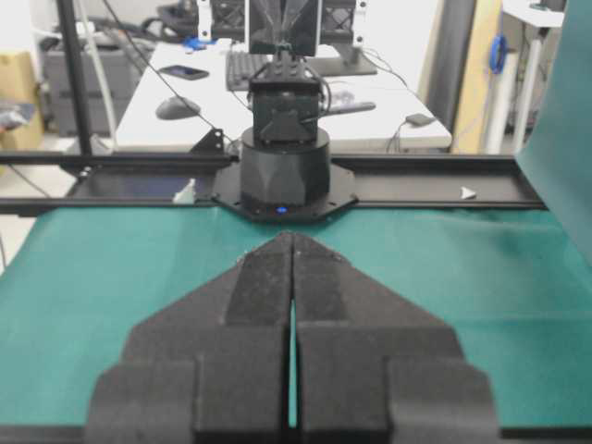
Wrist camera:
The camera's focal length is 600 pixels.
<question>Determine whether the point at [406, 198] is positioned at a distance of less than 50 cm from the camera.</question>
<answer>nope</answer>
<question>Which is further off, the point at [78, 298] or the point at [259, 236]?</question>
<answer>The point at [259, 236] lies farther out.</answer>
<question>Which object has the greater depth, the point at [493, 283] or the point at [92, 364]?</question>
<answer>Probably the point at [493, 283].</answer>
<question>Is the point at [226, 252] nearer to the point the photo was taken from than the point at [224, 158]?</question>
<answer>yep</answer>
